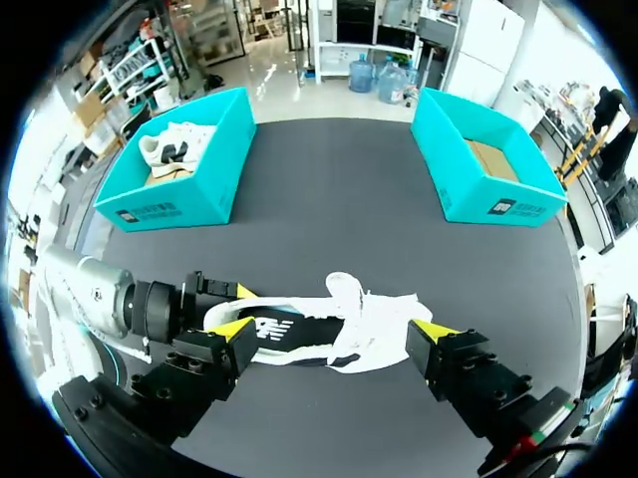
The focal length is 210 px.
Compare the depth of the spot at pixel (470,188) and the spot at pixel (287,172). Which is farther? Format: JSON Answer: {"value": "spot at pixel (287,172)"}
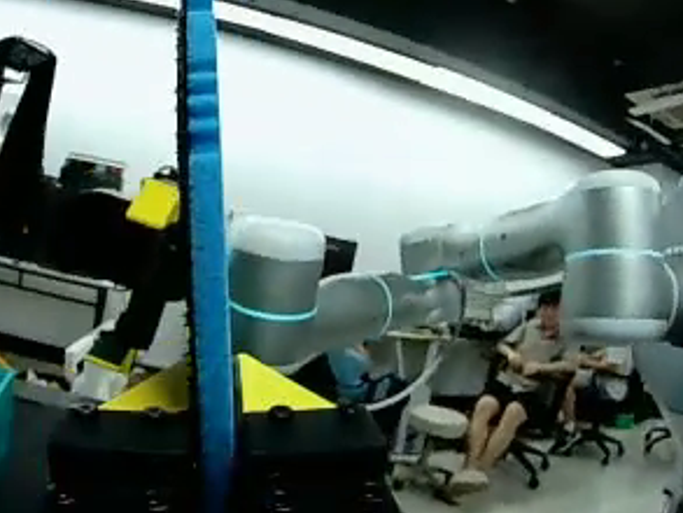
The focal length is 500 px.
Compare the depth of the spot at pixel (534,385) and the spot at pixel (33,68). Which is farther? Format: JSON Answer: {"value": "spot at pixel (534,385)"}
